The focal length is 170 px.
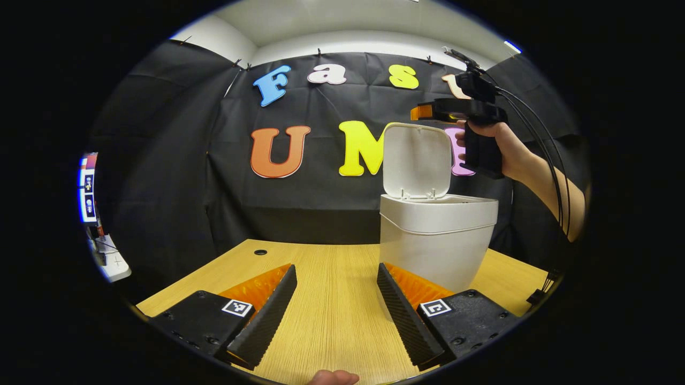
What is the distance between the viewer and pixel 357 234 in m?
0.729

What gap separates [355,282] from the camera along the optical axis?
407 mm

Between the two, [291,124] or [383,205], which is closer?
[383,205]

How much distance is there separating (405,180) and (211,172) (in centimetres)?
84.4

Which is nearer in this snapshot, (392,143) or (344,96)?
(392,143)

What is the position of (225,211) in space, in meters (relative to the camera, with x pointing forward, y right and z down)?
(0.710, -0.569, 0.084)

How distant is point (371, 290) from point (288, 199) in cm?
53.9

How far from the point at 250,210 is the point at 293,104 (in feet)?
2.116

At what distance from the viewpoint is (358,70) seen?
2.403ft

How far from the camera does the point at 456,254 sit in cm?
20.2

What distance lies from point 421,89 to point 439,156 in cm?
74.7

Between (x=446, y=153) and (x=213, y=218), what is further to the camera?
(x=213, y=218)

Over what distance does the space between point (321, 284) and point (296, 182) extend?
1.626ft

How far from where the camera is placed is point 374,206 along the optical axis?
28.51 inches

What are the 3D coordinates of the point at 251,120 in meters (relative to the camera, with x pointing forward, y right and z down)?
(0.732, -0.470, -0.460)

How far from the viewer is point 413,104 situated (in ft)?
2.395

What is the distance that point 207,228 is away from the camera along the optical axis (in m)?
0.650

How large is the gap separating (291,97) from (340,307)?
101.6 centimetres

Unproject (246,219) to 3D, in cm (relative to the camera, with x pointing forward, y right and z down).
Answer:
(73.7, -45.2, 12.6)

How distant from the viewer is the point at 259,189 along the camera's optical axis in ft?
2.390

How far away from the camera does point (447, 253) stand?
20.2 centimetres
